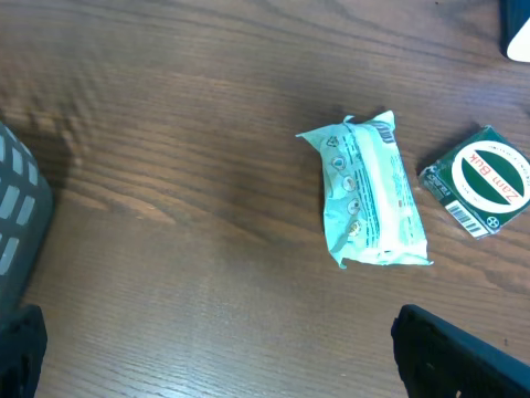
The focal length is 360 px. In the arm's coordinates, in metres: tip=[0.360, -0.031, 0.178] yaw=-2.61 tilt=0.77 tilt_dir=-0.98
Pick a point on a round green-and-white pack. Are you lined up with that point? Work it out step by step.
Round green-and-white pack: pixel (489, 179)
Where the gripper would land, going straight down: (230, 319)
Error right in the picture: about 0.191 m
Error up in the picture: about 0.099 m
Picture right, in the arm's axes = (cos(yaw), sin(yaw)) = (cos(-2.61), sin(-2.61)) = (-0.862, -0.507)
Picture up, in the arm's axes = (-sin(yaw), cos(yaw)) = (0.507, -0.862)
Move = error right * picture right + error up * picture up = 0.191 * (-0.862, -0.507) + 0.099 * (0.507, -0.862) = (-0.114, -0.182) m
Goal = tip + move = (0.360, -0.031) + (-0.114, -0.182) = (0.246, -0.213) m
Length of the move = sqrt((-0.114)^2 + (-0.182)^2) = 0.215 m
Lined up (within 0.02 m)? 0.215 >= 0.02, so no
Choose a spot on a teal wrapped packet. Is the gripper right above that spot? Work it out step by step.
Teal wrapped packet: pixel (369, 191)
Where the gripper would land, going straight down: (230, 319)
Error right in the picture: about 0.101 m
Error up in the picture: about 0.088 m
Picture right, in the arm's axes = (cos(yaw), sin(yaw)) = (cos(-2.61), sin(-2.61)) = (-0.862, -0.507)
Picture up, in the arm's axes = (-sin(yaw), cos(yaw)) = (0.507, -0.862)
Move = error right * picture right + error up * picture up = 0.101 * (-0.862, -0.507) + 0.088 * (0.507, -0.862) = (-0.042, -0.127) m
Goal = tip + move = (0.360, -0.031) + (-0.042, -0.127) = (0.318, -0.158) m
Length of the move = sqrt((-0.042)^2 + (-0.127)^2) = 0.134 m
Lined up (within 0.02 m)? 0.134 >= 0.02, so no
